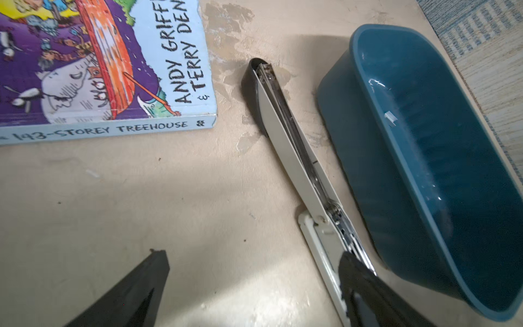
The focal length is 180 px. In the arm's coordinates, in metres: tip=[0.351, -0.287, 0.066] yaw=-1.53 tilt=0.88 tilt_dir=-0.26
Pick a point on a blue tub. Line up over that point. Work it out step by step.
Blue tub: pixel (438, 199)
Where the gripper would land: (226, 253)
Gap right in the picture ≈ 0.274 m
Gap up in the picture ≈ 0.051 m
Picture right, in the arm's axes = (cos(yaw), sin(yaw)) = (cos(-1.53), sin(-1.53)) = (0.041, -0.999)
Picture up, in the arm's axes = (-sin(yaw), cos(yaw)) = (0.999, 0.041)
Move = gap right · picture right + gap up · picture up = 0.274 · (0.041, -0.999) + 0.051 · (0.999, 0.041) = (0.062, -0.272) m
Goal = tip + move = (0.351, -0.287) + (0.062, -0.272) = (0.413, -0.559) m
Length of the move = √(0.062² + (-0.272)²) = 0.279 m
Lined up already (within 0.02 m)? 0.279 ≥ 0.02, so no
